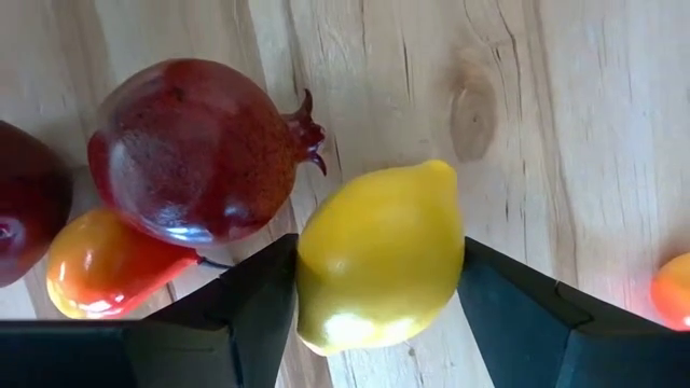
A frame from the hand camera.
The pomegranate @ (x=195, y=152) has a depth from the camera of 7.1 centimeters.
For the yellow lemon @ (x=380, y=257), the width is 4.4 centimeters.
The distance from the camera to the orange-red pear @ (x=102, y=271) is 8.6 centimeters.
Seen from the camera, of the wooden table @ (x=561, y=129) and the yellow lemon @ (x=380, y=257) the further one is the wooden table.
